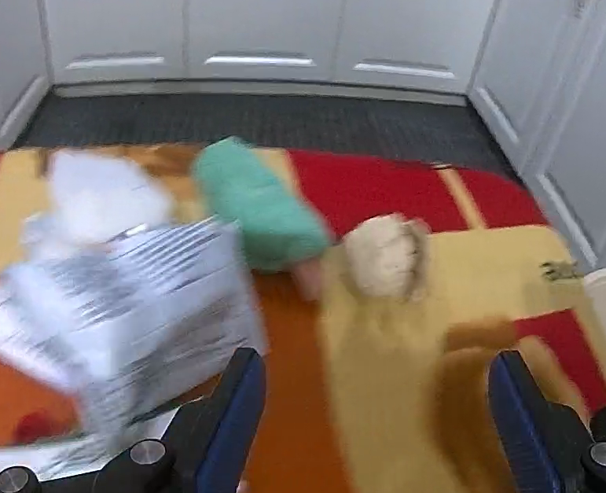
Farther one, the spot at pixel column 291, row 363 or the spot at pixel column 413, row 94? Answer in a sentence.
Checking the spot at pixel column 291, row 363 against the spot at pixel column 413, row 94, the farther from the camera turns out to be the spot at pixel column 413, row 94.
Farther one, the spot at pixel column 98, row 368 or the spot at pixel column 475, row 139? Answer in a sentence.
Checking the spot at pixel column 98, row 368 against the spot at pixel column 475, row 139, the farther from the camera turns out to be the spot at pixel column 475, row 139.
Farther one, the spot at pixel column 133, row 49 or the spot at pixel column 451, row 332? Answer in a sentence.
Checking the spot at pixel column 133, row 49 against the spot at pixel column 451, row 332, the farther from the camera turns out to be the spot at pixel column 133, row 49.
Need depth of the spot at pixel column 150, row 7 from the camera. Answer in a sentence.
The scene depth at the spot at pixel column 150, row 7 is 1.25 m.
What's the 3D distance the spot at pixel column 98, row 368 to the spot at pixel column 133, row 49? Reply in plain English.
Straight-line distance, the spot at pixel column 98, row 368 to the spot at pixel column 133, row 49: 1.41 m.
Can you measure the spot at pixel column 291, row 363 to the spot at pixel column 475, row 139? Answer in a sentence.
distance from the spot at pixel column 291, row 363 to the spot at pixel column 475, row 139 is roughly 1.35 m
